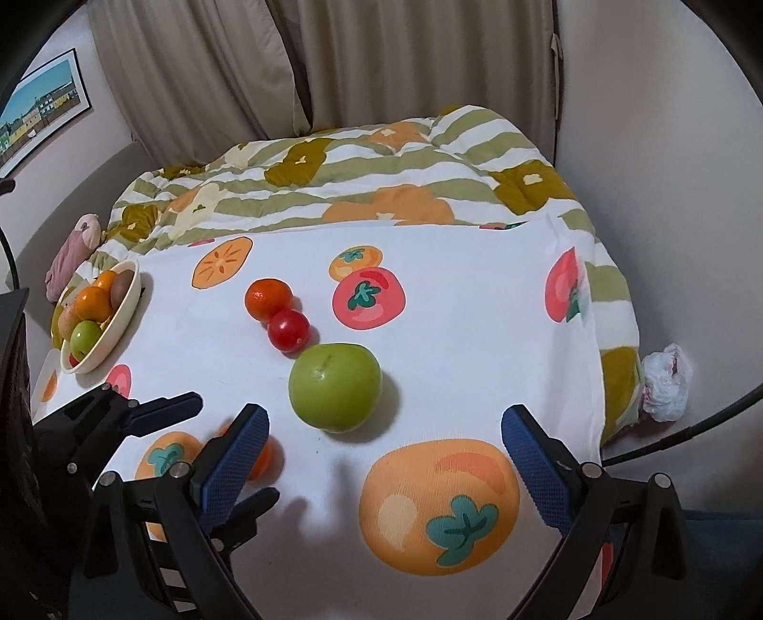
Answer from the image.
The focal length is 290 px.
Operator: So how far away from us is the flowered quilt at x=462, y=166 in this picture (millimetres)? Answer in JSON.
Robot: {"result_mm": 610}
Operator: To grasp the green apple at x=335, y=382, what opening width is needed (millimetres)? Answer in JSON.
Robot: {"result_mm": 50}
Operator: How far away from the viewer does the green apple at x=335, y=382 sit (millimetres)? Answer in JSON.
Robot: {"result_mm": 141}
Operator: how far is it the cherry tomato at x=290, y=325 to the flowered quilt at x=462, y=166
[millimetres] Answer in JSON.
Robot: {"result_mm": 620}
